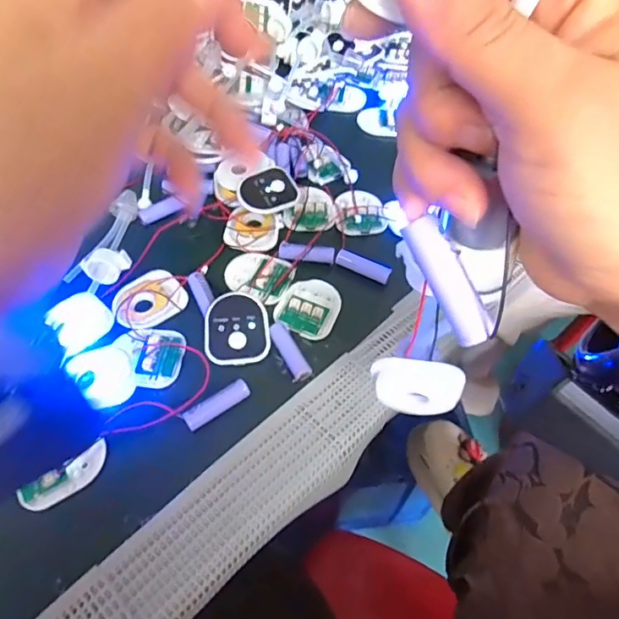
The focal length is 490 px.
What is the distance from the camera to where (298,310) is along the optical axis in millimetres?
402

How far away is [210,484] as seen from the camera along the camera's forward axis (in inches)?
12.78

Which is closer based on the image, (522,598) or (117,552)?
(522,598)

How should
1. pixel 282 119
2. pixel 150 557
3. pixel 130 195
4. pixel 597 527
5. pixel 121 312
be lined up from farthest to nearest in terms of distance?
pixel 282 119, pixel 130 195, pixel 121 312, pixel 150 557, pixel 597 527

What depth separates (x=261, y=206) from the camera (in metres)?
0.463

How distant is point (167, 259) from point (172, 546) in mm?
245

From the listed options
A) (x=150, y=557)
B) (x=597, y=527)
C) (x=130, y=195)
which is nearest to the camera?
(x=597, y=527)

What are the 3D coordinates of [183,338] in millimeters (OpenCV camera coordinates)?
(-100, 23, 389)

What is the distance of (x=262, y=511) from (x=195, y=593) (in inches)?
2.34

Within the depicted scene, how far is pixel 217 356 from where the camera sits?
37.9 cm

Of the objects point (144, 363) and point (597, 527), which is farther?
point (144, 363)

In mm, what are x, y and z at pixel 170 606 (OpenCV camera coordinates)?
(-81, 174, 285)

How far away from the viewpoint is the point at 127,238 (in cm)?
45.1

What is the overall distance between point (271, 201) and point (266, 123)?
116 mm

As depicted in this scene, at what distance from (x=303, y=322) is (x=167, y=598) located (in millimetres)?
210

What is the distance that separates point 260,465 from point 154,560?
8.4 centimetres

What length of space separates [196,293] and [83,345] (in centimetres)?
9.7

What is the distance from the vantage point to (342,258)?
438 millimetres

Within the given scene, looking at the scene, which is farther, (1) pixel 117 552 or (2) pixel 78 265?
(2) pixel 78 265

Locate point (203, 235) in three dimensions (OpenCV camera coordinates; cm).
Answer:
(-10.1, -7.0, 46.3)

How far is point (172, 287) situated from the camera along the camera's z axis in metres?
0.416

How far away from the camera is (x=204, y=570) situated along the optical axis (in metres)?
0.296

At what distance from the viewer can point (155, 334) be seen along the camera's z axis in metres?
0.384
